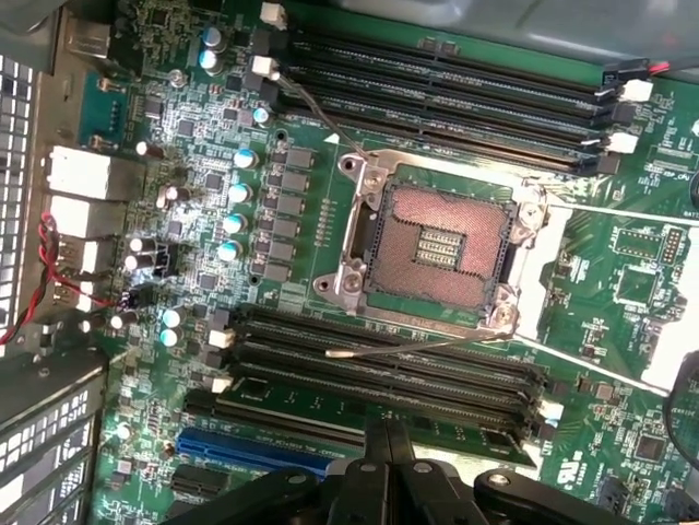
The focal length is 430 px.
(1) Is the spot at pixel column 298, row 442 more remote from the camera than the spot at pixel column 697, row 269?
Solution: Yes.
(2) How far is the spot at pixel column 632, row 298 from where the picture was taken, in centimetres? Reply in plain English.
Solution: That's 19.6 cm.
(3) Find the distance between the spot at pixel column 341, row 269 and the camera. I need it in centimetres. Reply in plain English.
Solution: It's roughly 19.5 cm from the lens.
(4) Give the depth of the spot at pixel column 557, row 126 relative to the camera. I need it in centimetres. Reply in plain English.
Solution: It's about 18.5 cm away.
